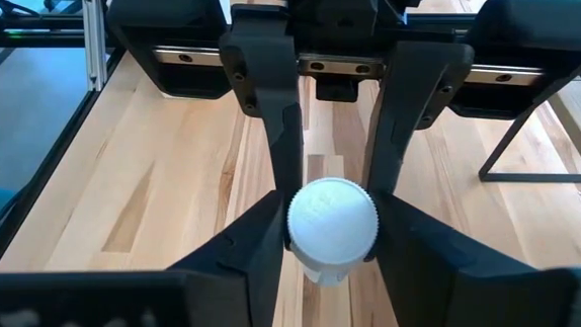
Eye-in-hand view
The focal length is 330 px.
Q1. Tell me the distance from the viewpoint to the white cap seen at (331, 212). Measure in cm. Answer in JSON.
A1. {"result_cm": 10.3}

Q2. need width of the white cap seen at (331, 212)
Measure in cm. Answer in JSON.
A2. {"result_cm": 2.9}

